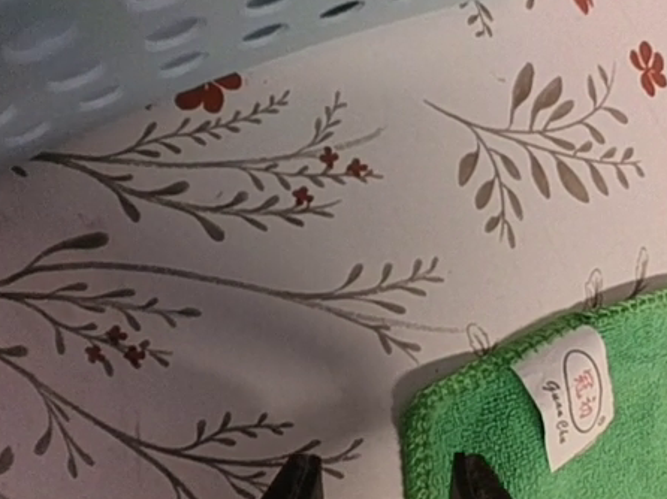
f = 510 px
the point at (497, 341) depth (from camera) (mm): 117
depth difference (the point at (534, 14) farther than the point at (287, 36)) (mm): 29
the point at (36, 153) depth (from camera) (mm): 93
